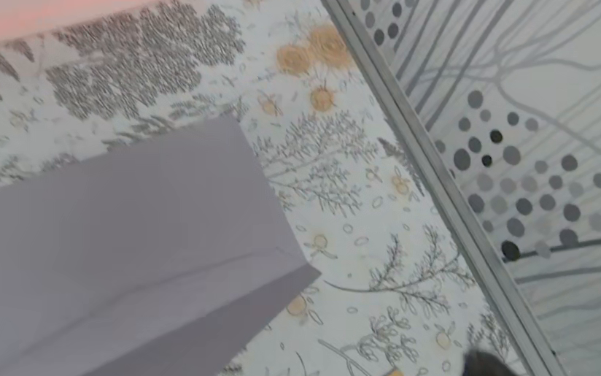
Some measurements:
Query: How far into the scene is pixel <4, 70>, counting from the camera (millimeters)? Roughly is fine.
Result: around 299 millimetres
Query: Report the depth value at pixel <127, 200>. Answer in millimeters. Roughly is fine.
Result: around 296 millimetres
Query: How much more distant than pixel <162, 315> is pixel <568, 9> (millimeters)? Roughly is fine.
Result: around 58 millimetres
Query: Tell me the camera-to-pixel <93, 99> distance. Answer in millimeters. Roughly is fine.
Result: around 315 millimetres
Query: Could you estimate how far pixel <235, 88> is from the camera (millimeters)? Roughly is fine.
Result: around 358 millimetres
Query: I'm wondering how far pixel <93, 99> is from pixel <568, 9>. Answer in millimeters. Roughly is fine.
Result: around 319 millimetres
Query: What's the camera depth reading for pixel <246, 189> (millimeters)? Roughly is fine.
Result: around 328 millimetres
